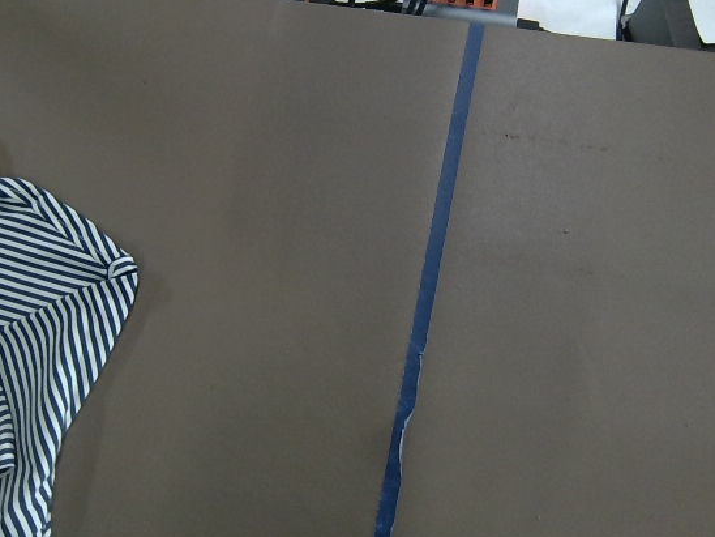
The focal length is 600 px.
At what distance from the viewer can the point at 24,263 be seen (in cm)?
38.5

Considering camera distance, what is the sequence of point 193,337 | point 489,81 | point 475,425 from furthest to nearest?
point 489,81 → point 193,337 → point 475,425

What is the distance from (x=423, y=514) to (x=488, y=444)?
52 millimetres

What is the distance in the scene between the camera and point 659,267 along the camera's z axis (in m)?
0.358

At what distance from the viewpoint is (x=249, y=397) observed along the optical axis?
355 millimetres

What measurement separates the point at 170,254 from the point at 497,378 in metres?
0.214

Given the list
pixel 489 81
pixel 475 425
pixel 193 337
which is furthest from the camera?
pixel 489 81

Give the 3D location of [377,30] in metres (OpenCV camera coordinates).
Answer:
(0.014, -0.161, 0.407)

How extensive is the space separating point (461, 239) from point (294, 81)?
0.154m

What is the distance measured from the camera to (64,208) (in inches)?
15.29

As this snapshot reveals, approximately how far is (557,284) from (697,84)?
0.161 m

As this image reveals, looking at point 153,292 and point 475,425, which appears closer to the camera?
point 475,425

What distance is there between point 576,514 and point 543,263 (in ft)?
0.460

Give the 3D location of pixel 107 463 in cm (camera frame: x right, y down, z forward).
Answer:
(-14.6, 11.4, 35.4)

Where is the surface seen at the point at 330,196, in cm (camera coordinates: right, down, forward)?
(-1.7, -4.6, 38.1)

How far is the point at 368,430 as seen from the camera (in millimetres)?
347

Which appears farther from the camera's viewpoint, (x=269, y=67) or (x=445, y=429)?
(x=269, y=67)

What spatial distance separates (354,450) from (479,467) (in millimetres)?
70

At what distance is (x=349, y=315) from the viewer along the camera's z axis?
363 millimetres

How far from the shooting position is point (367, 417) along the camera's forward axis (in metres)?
0.348

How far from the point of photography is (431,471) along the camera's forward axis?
33.9cm

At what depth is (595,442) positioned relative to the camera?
13.28 inches

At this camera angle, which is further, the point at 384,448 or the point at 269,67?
the point at 269,67
